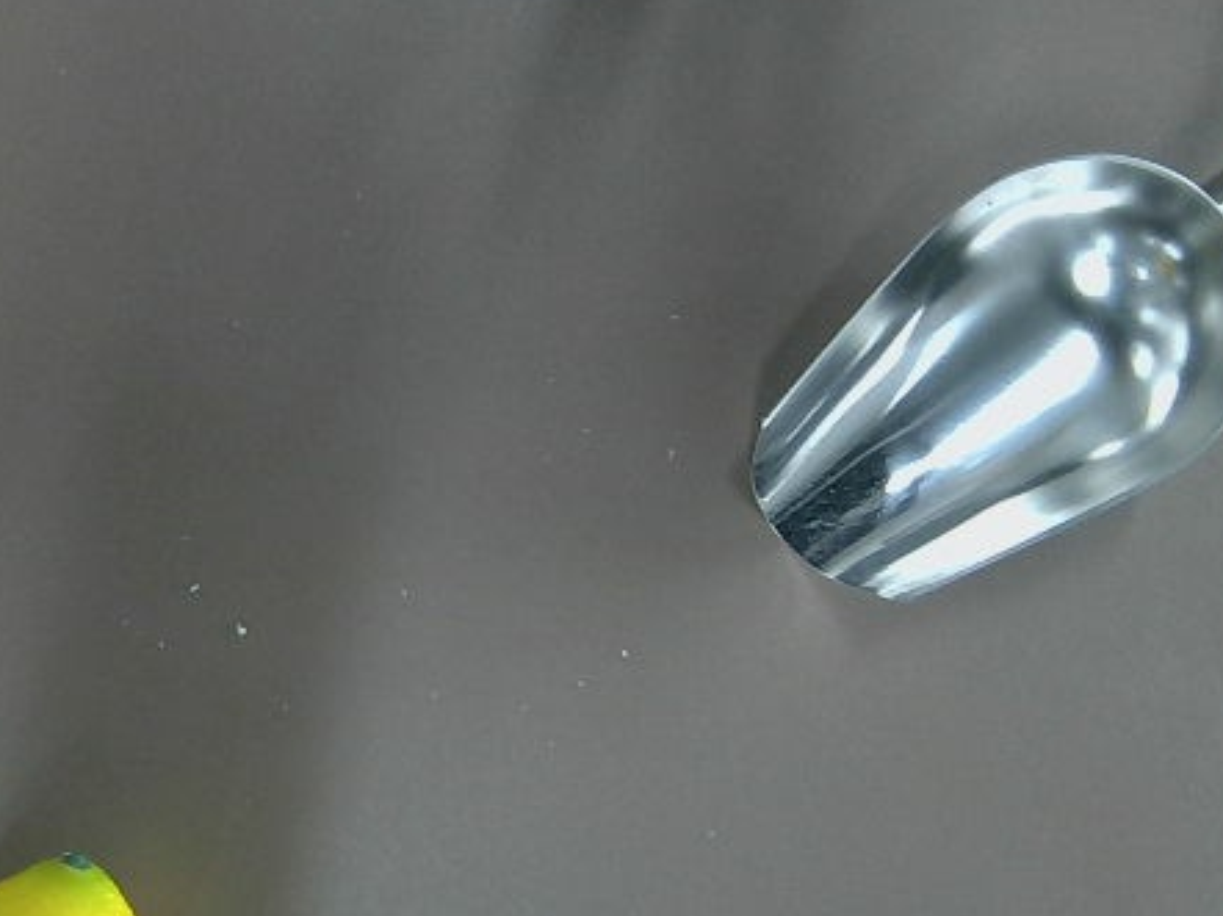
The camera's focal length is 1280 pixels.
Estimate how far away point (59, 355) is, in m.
0.394
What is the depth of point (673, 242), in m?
0.398
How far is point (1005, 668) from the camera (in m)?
0.395
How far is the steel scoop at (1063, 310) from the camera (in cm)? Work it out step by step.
True size: about 9.8 cm
Opposite edges: (999, 181), (1150, 483)
Apparent size = sqrt((1150 - 999)^2 + (483 - 181)^2) = 338 px
Distance = focal length * true size / apparent size = 1280 * 9.8 / 338 = 37.1 cm
